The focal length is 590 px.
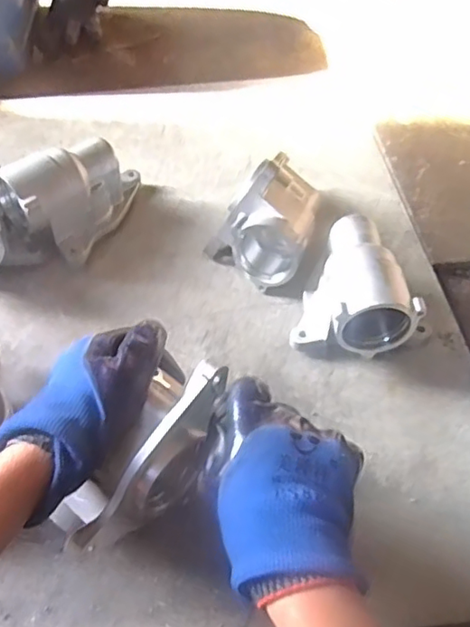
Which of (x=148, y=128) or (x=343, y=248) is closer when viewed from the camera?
(x=343, y=248)

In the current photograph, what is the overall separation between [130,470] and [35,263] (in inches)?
14.85

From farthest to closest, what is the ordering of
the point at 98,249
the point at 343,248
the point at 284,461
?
the point at 98,249, the point at 343,248, the point at 284,461

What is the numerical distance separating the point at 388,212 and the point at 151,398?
0.463 metres

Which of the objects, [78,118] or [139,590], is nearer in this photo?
[139,590]

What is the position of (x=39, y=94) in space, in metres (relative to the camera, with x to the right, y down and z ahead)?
(-0.297, -0.329, 0.919)

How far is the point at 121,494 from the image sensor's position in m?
0.388

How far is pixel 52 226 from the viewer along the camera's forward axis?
65.7 cm

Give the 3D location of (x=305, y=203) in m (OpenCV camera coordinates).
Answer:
(0.079, -0.123, 0.687)

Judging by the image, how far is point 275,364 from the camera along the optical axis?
1.980 ft

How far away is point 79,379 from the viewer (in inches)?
15.37

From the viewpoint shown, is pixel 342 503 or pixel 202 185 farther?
pixel 202 185

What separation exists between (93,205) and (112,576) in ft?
1.356

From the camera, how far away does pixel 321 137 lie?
2.740 feet

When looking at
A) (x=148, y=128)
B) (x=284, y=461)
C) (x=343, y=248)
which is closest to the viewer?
(x=284, y=461)

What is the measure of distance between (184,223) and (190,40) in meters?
0.450

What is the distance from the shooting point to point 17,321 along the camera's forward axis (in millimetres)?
639

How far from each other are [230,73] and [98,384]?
0.724m

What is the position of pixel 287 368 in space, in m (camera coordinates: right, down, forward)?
(0.054, 0.057, 0.600)

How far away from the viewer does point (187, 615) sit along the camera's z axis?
445 mm

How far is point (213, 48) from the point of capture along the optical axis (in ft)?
3.327

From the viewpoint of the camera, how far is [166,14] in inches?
42.36

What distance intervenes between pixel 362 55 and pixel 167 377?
831 mm
